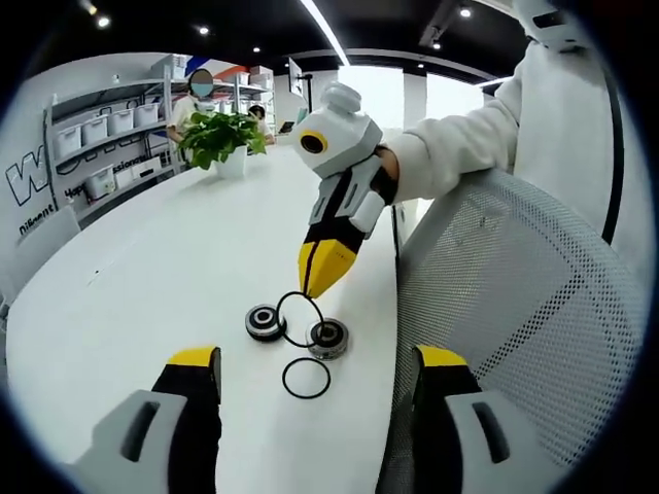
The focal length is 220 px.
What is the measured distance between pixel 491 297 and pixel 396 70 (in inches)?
236.60

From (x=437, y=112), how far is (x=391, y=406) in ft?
19.793

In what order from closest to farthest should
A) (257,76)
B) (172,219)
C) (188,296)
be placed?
(188,296) < (172,219) < (257,76)

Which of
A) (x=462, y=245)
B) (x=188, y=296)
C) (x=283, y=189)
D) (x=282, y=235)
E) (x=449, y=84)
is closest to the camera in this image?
(x=462, y=245)

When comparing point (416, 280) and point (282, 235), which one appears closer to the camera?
point (416, 280)

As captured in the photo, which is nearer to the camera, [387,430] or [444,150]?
[387,430]

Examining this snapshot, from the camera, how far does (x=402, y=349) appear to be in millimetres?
223

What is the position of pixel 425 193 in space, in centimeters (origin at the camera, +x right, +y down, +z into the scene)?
(13.0, -7.6, 25.9)

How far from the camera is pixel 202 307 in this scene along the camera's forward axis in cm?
24.8

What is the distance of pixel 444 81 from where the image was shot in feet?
11.898

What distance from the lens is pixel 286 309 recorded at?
0.251 m

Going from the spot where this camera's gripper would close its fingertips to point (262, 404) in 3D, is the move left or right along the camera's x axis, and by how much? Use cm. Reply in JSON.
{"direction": "left", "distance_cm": 6.1}

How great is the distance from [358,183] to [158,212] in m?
0.696

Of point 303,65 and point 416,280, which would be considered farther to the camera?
point 303,65

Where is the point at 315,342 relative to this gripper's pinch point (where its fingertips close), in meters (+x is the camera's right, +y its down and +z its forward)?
(-0.014, 0.028, 0.080)

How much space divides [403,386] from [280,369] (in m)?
0.122

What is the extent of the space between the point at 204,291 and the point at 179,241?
0.657 feet

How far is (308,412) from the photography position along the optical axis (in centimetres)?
14.9

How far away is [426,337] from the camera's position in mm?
207

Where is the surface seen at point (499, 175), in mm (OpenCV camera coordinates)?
(211, -93, 191)

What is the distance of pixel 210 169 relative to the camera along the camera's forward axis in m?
1.041

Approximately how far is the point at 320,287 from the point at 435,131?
244 millimetres

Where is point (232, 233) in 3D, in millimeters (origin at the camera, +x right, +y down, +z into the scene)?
(-189, -38, 408)

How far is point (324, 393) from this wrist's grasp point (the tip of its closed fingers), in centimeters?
8.4

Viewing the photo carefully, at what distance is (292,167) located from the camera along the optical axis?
2.954ft

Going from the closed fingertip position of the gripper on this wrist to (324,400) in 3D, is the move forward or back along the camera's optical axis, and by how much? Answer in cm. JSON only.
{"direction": "forward", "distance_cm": 4.4}

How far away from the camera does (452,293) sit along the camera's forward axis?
206mm
